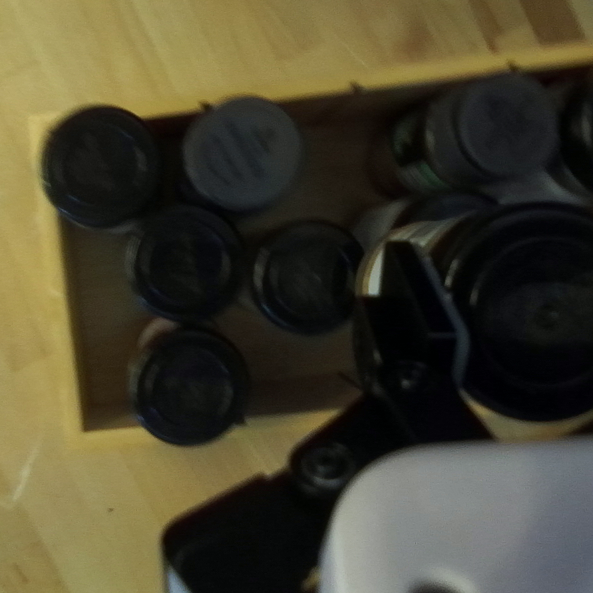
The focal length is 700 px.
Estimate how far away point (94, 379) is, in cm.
35.4
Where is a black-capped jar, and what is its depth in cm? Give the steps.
Position in the image: (186, 259)
Opposite edges: (126, 263), (242, 263)
Size in the image = 242 - 126 = 116 px
Real size ≈ 4.1 cm
Distance from the camera = focal length * real size / size in the image = 700 * 4.1 / 116 = 24.7 cm
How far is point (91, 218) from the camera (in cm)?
24.5
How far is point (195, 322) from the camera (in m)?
0.258
